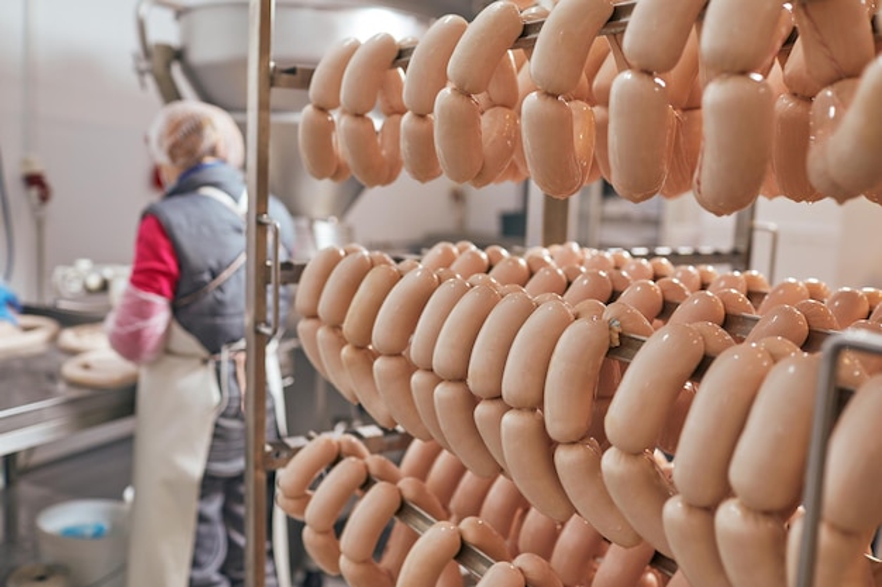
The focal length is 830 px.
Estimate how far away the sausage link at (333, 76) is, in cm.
96.4
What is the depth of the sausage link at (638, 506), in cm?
62.9
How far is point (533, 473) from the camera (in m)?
0.729
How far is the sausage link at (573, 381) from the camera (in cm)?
67.8
